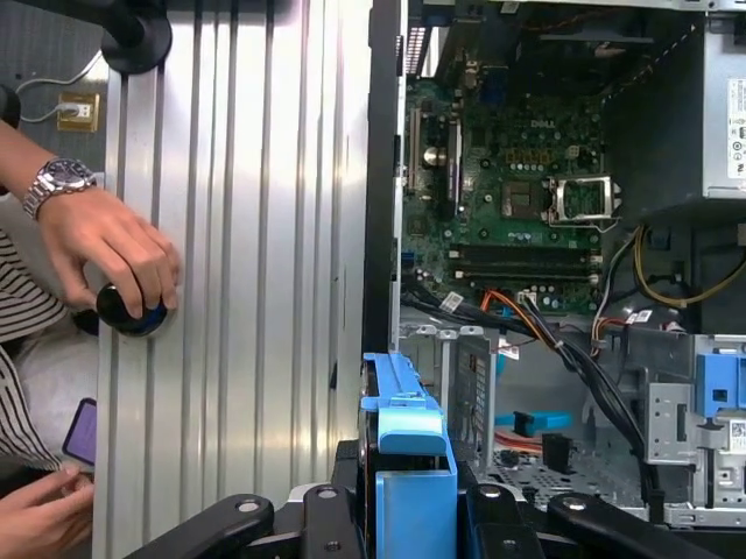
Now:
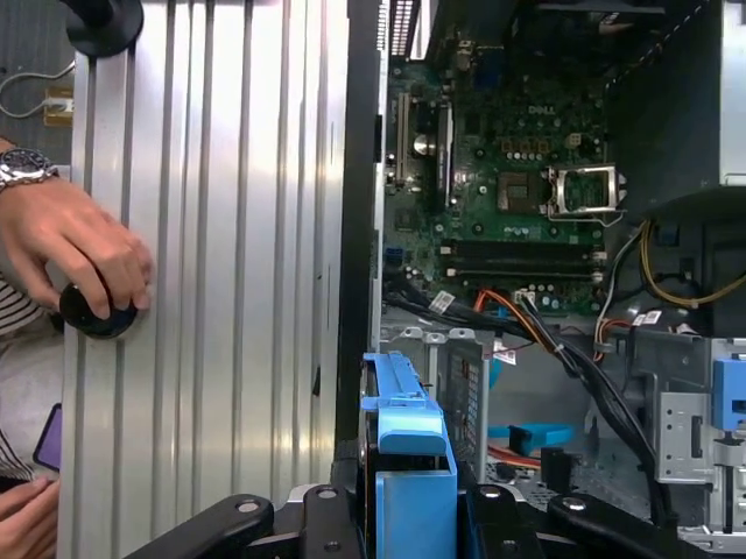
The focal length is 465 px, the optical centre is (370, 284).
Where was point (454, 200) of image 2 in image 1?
[461, 208]
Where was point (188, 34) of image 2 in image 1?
[213, 52]
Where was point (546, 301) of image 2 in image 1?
[546, 301]
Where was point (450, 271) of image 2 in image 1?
[458, 274]
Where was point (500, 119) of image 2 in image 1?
[504, 132]
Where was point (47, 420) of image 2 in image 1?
[75, 414]
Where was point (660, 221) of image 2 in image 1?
[652, 227]
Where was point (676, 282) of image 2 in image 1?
[667, 283]
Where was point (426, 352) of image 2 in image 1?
[438, 347]
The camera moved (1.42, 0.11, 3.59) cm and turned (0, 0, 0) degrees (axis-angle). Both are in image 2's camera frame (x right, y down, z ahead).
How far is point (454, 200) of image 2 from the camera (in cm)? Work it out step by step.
In image 1: (461, 208)
Lens distortion: small
Corrected for the turn = (461, 208) rotated by (0, 0, 0) degrees = (461, 208)
Shift in y = 208 - 200 = 8 px, too small to triangulate
Depth ~ 44.3 cm
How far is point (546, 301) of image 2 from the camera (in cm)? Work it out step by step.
In image 1: (546, 301)
Lens distortion: small
Corrected for the turn = (546, 301) rotated by (0, 0, 0) degrees = (546, 301)
Shift in x = 546 - 546 = 0 px, too small to triangulate
Depth ~ 44.3 cm
